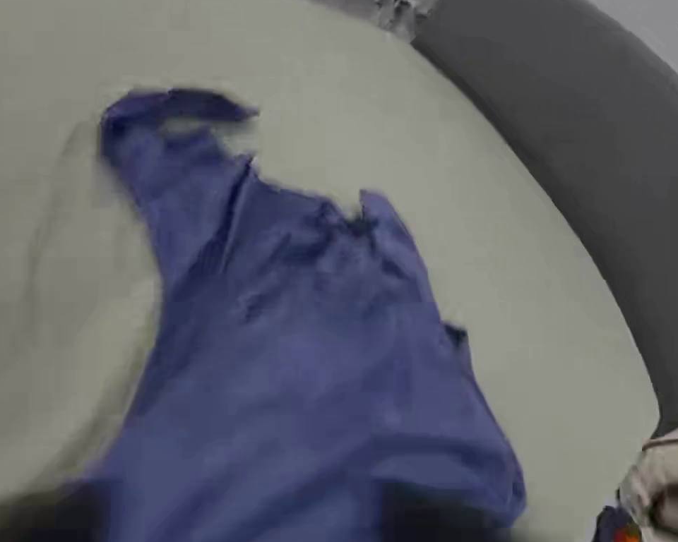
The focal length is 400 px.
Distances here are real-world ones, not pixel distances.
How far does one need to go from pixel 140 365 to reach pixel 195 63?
45.6 cm

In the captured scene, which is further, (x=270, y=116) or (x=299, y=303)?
(x=270, y=116)

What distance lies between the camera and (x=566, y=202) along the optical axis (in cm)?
97.8

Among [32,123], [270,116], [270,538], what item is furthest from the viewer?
[270,116]

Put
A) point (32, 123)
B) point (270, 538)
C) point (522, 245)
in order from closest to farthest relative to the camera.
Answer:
point (270, 538), point (32, 123), point (522, 245)

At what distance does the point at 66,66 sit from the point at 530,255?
764 millimetres

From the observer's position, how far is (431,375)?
32.6cm

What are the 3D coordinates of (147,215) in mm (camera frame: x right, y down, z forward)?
(-151, -47, 294)

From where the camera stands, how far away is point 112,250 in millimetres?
266

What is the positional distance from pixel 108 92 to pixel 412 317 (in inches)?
15.61

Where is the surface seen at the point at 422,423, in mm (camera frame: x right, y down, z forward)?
(68, 114, 294)

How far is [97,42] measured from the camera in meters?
0.43

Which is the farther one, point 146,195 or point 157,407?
point 146,195

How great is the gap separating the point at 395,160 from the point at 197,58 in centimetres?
33.0

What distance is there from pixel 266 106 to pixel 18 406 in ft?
1.52

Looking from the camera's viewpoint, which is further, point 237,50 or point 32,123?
point 237,50

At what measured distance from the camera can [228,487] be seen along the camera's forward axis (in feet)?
0.67

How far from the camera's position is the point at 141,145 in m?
0.33

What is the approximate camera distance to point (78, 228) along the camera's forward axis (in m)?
0.26

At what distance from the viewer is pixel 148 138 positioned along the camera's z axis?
1.101 ft

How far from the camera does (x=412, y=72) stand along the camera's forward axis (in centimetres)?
106.6

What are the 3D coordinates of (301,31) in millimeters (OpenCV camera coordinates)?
(-56, -556, 835)

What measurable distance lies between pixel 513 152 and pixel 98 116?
1.08 m
